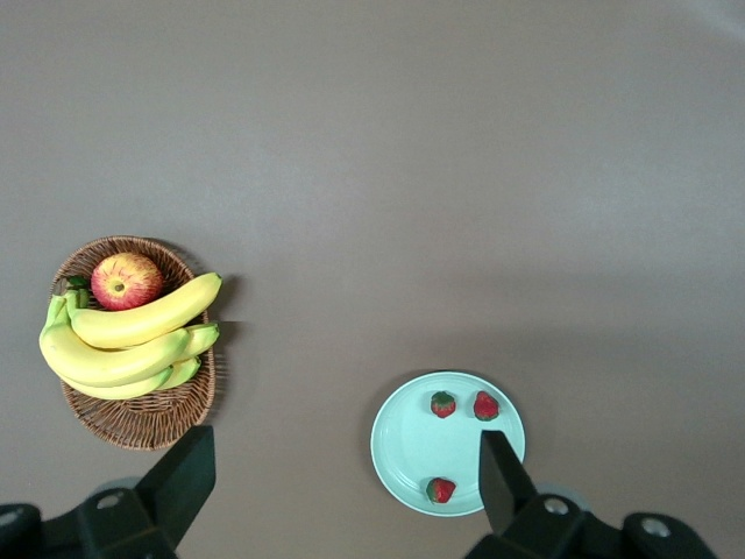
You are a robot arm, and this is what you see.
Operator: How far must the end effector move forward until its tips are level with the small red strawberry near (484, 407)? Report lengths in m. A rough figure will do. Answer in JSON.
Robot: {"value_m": 0.40}
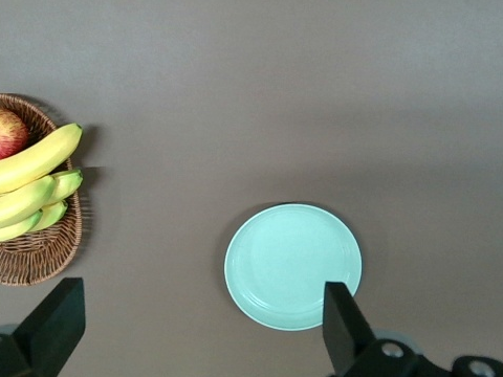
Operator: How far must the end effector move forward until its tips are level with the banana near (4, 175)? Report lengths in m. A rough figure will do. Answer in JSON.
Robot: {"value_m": 0.34}
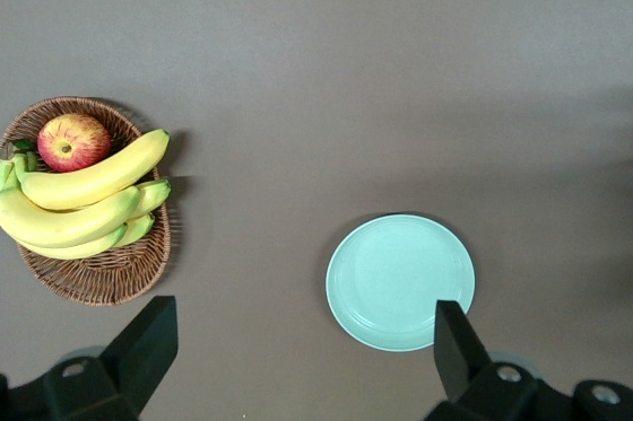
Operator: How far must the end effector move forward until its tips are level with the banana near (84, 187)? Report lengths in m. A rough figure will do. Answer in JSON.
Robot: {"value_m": 0.34}
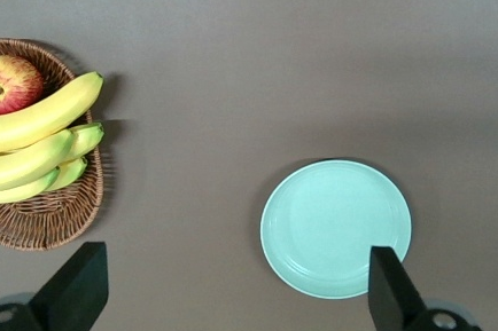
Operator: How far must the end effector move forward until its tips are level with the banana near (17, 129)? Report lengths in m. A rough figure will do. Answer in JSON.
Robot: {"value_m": 0.34}
